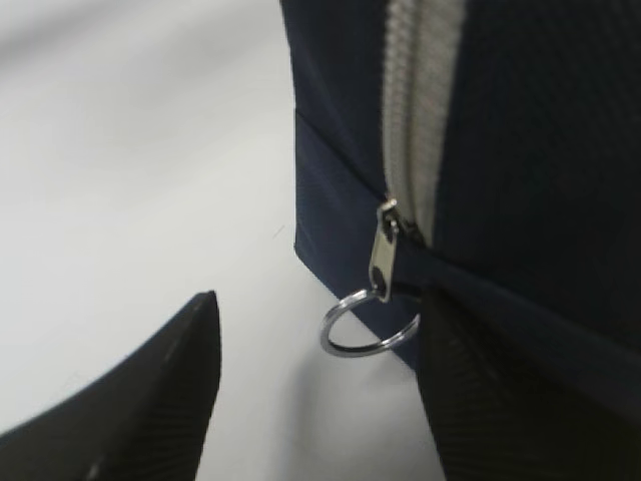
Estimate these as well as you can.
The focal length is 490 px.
From where the picture was taken, pixel 501,455 is about 7.1 centimeters away.
From where the picture was taken, pixel 212,348 is about 10.8 centimeters away.
From where the picture was taken, pixel 336,17 is about 9.3 centimeters away.
From where the picture was taken, pixel 287,339 is about 20.3 centimeters away.
